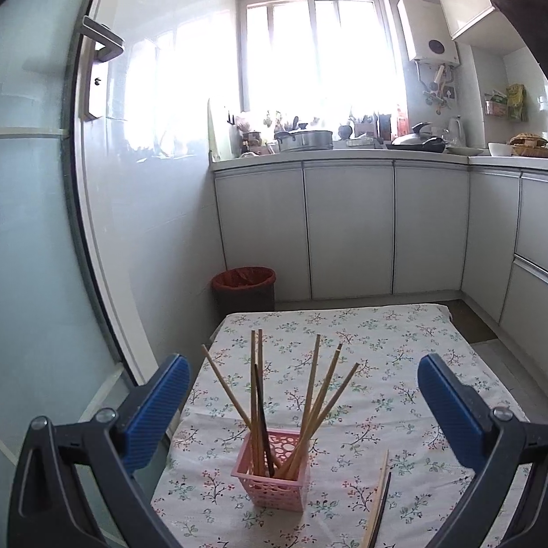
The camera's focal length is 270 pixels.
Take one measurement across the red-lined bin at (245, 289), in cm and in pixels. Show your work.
Real size ≈ 25.4 cm
Edge pixels: (212, 296), (274, 286)
Apparent size = √((274 - 212)² + (296 - 286)²) = 63 px
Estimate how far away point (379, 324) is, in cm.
65.6
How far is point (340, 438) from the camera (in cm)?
37.0
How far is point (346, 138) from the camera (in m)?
1.543
